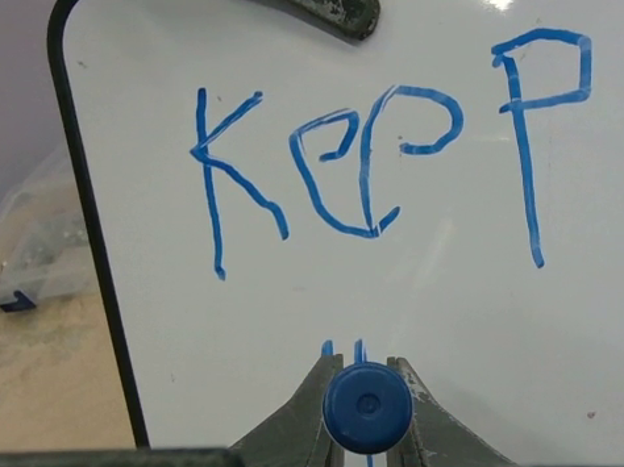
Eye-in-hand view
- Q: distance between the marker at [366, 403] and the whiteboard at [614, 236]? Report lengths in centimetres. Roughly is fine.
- Best guess: 12 centimetres.
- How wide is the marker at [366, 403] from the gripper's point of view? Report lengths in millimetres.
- Roughly 15 millimetres.
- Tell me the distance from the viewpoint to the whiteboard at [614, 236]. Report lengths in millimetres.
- 177 millimetres from the camera.
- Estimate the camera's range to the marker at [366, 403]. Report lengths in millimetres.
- Maybe 97 millimetres.
